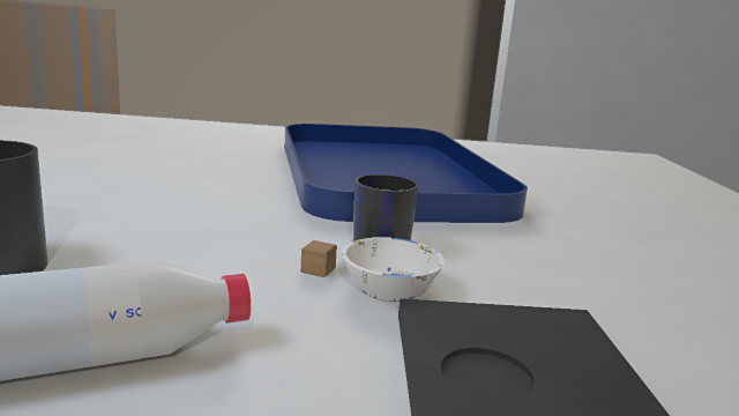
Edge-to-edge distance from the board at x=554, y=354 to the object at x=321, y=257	3.2 inches
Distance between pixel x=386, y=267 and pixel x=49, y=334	10.3 inches
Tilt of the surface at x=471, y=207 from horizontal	90 deg
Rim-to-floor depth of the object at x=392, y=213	2.3 inches
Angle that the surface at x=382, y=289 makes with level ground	58 deg
